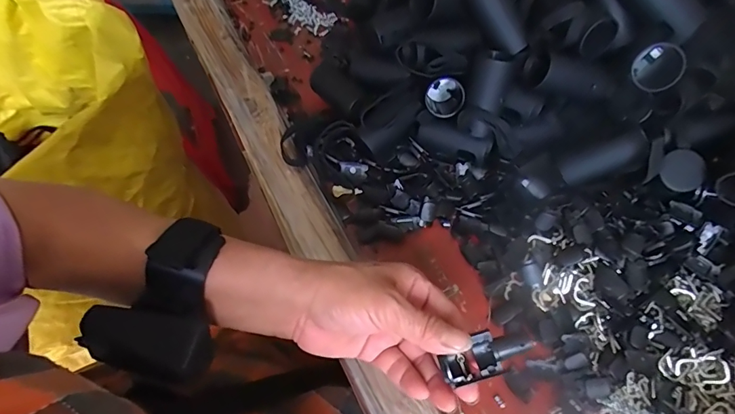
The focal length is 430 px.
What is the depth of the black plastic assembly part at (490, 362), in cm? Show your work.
Opposite edges: (440, 370), (533, 339)
Actual span ≈ 5.6 cm
Span in pixels = sqrt((533 - 440)^2 + (370 - 339)^2) = 98 px
Distance = focal length * actual span / span in pixels = 430 * 5.6 / 98 = 24.6 cm
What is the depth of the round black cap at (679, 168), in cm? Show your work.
Opposite edges: (659, 170), (705, 170)
Actual span ≈ 3.4 cm
Span in pixels = 705 - 659 = 46 px
Distance = focal length * actual span / span in pixels = 430 * 3.4 / 46 = 31.8 cm
